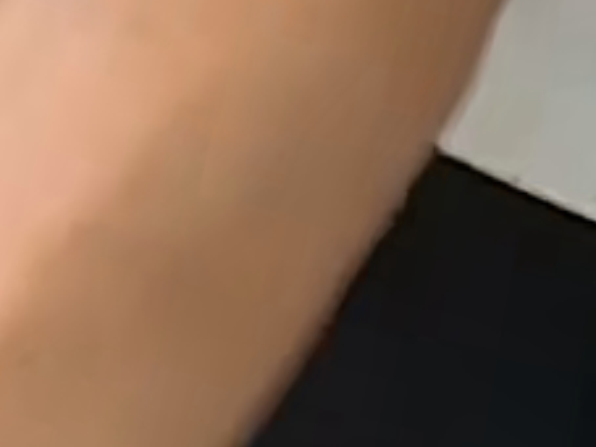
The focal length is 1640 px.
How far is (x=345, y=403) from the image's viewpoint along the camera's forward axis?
0.45 meters

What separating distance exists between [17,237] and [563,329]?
0.785 feet

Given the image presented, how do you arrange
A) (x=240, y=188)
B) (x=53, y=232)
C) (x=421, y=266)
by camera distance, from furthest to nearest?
(x=421, y=266)
(x=240, y=188)
(x=53, y=232)

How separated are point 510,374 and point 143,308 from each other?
0.714ft

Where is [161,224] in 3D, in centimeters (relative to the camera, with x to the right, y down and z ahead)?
(-2.1, 0.0, 24.9)

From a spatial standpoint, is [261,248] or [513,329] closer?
[261,248]

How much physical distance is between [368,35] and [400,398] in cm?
18.3

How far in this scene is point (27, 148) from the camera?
238mm

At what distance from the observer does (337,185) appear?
28.5 cm

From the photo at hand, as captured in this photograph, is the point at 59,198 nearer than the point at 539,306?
Yes

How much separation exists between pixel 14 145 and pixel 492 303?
0.738 ft

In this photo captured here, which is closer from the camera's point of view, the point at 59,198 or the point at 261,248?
the point at 59,198

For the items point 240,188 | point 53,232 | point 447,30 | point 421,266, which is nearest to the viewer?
point 53,232

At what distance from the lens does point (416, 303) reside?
0.44m

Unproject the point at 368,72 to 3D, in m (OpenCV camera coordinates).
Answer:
(0.012, -0.026, 0.286)

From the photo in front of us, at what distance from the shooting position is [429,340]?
444 millimetres

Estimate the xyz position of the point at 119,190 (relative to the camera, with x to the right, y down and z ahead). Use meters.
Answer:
(-0.026, -0.005, 0.245)

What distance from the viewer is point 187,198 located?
25.4 cm

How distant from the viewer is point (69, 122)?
0.24 meters

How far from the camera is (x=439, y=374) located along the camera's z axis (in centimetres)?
44.7

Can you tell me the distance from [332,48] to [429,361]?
181 millimetres

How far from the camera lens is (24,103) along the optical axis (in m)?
0.24

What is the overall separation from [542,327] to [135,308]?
8.54 inches
